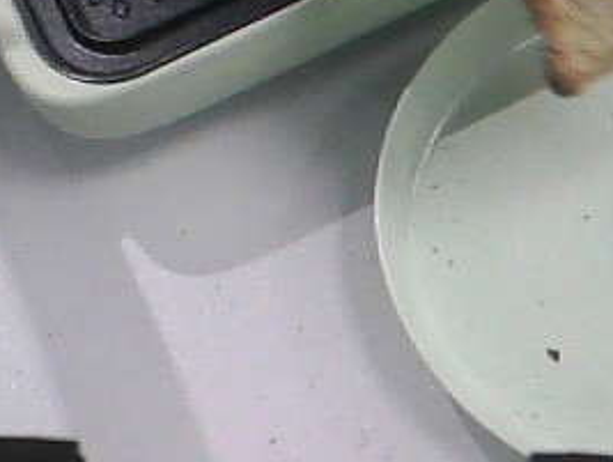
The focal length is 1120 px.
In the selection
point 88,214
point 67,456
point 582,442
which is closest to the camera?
point 67,456

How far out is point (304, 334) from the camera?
0.355 meters

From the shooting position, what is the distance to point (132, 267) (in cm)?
37.2

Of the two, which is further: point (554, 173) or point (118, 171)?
point (118, 171)

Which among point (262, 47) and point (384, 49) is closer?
point (262, 47)

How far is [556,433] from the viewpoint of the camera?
0.330 metres

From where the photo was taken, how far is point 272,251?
368 millimetres

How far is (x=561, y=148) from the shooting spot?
1.204 ft

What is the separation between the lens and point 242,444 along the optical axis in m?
0.344

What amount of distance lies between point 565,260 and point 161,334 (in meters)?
0.130

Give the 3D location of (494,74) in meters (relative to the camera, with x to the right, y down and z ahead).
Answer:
(0.063, -0.052, 0.379)

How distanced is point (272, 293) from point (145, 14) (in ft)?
0.312

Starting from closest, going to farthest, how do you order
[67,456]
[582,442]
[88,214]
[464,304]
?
[67,456] < [582,442] < [464,304] < [88,214]

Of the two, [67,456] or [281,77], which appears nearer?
[67,456]

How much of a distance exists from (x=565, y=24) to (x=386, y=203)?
0.128 meters

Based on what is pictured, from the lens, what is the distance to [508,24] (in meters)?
0.376

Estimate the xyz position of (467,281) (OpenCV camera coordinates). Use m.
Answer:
(0.050, 0.016, 0.352)

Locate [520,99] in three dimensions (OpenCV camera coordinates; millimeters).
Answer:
(71, -43, 375)

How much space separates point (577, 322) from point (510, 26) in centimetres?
10.3

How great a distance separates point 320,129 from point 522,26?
0.248 feet

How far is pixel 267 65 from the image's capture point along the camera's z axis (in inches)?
13.87

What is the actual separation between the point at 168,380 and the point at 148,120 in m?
0.082

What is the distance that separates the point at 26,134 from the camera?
398 millimetres
